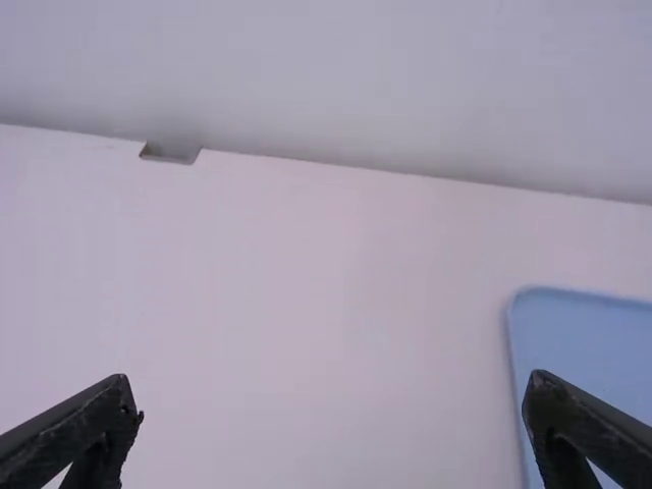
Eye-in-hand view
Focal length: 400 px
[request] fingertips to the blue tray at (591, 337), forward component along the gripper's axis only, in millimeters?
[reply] 193mm
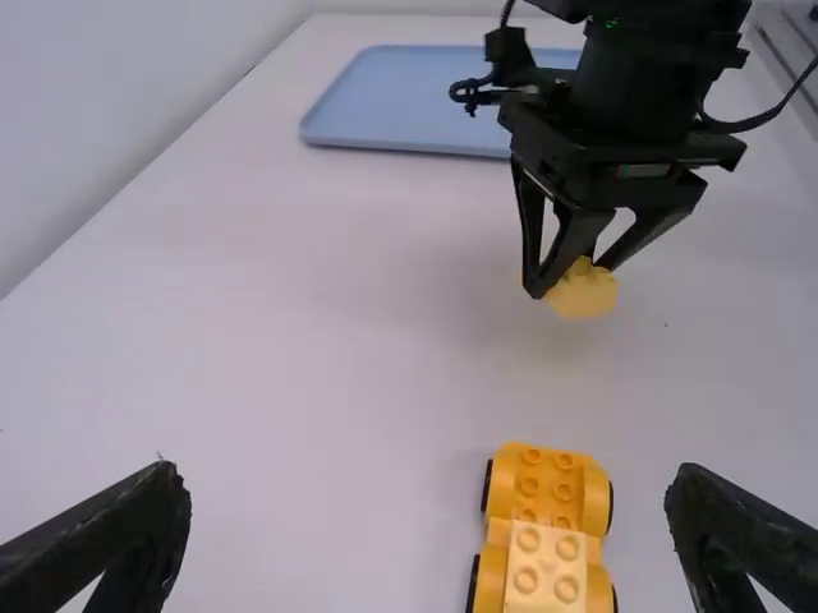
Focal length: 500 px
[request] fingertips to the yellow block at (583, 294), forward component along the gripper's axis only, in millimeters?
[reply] 181mm
